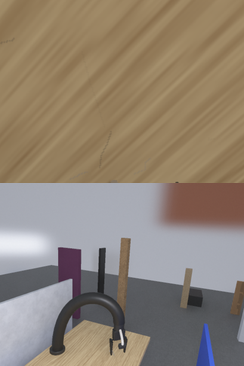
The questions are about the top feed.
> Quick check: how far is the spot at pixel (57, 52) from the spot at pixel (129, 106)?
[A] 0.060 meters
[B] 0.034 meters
B
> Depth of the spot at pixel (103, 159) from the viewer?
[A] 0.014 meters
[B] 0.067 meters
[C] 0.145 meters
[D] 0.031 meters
C
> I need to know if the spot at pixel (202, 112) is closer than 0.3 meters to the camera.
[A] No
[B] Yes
B
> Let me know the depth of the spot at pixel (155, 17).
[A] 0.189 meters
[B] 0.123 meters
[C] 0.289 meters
B
